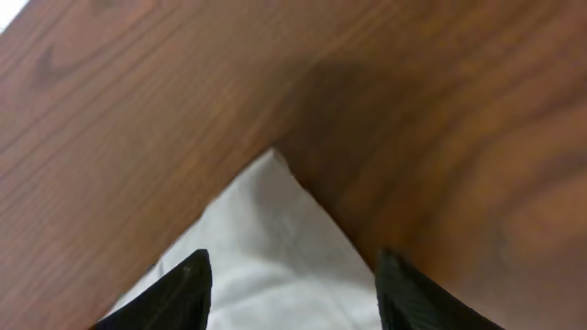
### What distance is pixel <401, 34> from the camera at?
5.4 inches.

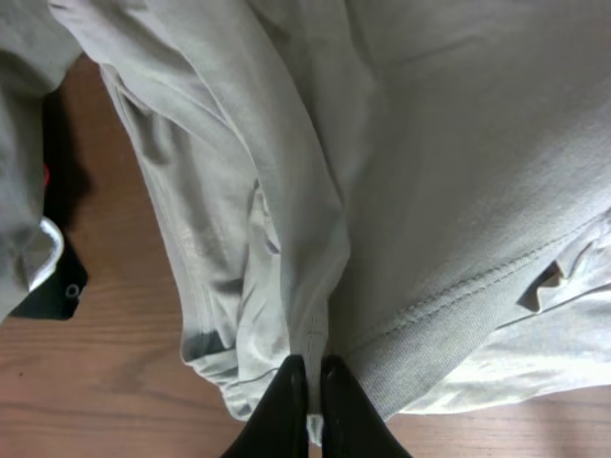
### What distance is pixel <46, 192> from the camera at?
9.5 inches.

